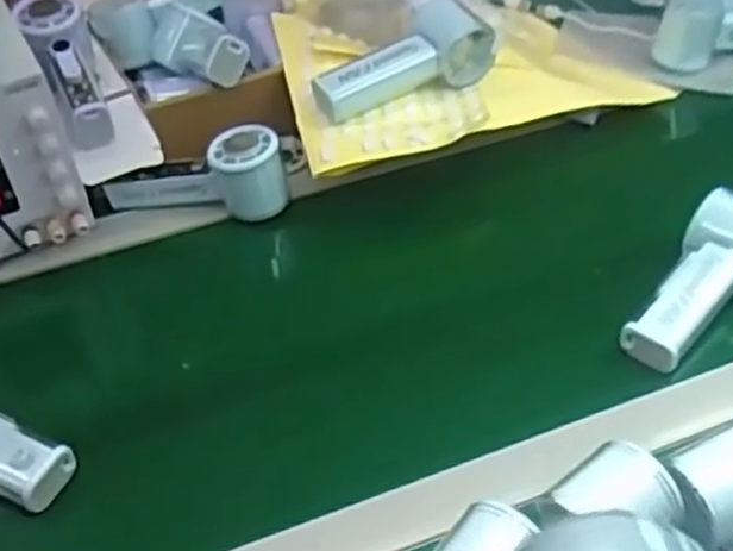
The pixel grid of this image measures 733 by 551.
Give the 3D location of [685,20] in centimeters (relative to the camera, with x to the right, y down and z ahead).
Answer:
(31.0, -24.7, 85.4)

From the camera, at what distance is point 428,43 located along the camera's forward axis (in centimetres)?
73.9

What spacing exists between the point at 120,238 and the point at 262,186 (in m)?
0.13

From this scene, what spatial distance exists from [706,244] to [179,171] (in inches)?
16.55

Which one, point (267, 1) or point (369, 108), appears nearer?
point (369, 108)

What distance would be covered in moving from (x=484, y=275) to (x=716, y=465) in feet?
1.51

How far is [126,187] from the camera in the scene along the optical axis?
749 mm

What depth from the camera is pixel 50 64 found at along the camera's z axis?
72.9 centimetres

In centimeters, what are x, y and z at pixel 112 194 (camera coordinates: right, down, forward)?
(-21.7, -6.9, 75.6)

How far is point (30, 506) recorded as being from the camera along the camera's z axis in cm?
53.3

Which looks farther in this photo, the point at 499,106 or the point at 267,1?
the point at 267,1

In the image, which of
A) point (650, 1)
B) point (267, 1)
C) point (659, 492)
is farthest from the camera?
point (650, 1)

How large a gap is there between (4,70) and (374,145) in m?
0.28

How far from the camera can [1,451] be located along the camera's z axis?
0.54 metres

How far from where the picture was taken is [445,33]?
0.74 m

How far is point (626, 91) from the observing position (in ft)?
2.70

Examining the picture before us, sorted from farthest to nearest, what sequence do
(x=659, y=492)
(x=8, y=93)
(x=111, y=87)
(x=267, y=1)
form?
1. (x=267, y=1)
2. (x=111, y=87)
3. (x=8, y=93)
4. (x=659, y=492)

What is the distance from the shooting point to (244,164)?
2.312 feet

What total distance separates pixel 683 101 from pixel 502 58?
204 mm

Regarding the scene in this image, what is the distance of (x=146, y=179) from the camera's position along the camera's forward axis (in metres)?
0.74

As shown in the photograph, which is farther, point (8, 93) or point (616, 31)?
point (616, 31)

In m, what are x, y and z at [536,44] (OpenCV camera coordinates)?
(0.175, -0.238, 0.910)

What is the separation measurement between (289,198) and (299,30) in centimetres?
17.9
